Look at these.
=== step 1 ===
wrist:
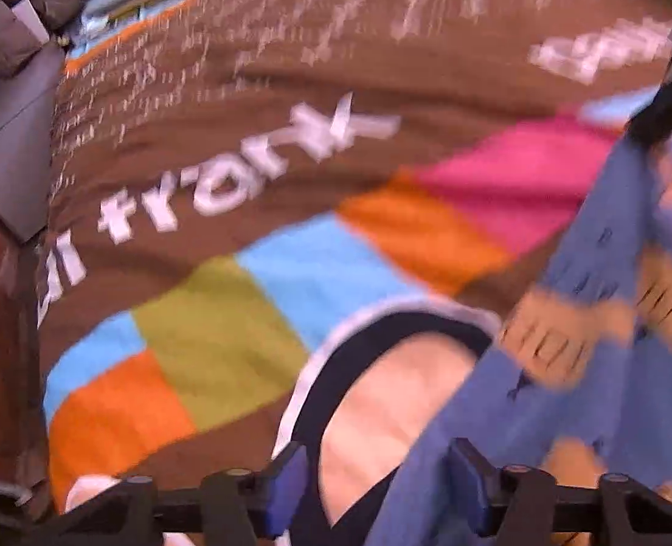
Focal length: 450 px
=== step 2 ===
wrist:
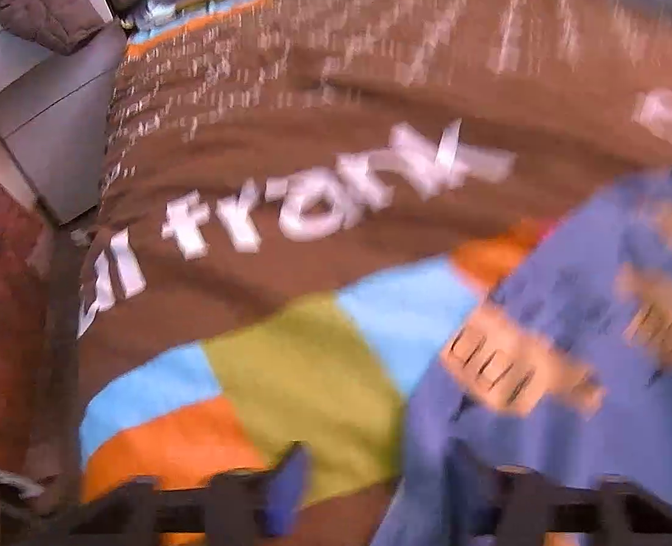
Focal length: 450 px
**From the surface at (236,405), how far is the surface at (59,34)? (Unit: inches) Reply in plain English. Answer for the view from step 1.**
43.6 inches

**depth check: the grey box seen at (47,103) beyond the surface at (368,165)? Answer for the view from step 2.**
Yes

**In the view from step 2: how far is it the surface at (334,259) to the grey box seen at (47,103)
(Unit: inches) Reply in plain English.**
Around 42.9 inches.

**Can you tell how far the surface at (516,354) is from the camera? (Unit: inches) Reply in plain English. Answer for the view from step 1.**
I'd say 6.8 inches.

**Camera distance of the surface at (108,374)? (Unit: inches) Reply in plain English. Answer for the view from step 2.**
Estimated at 8.1 inches.

